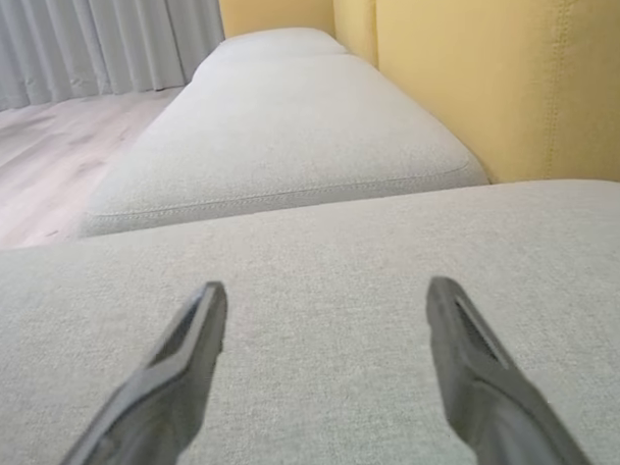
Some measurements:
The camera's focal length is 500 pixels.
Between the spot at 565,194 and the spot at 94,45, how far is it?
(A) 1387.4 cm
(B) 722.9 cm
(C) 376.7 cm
C
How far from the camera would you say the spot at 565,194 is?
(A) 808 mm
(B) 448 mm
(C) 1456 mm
B
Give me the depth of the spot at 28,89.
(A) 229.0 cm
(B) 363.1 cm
B
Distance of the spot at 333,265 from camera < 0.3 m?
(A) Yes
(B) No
B
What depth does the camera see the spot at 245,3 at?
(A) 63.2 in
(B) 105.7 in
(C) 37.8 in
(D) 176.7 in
B
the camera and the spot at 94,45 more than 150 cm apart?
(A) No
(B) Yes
B
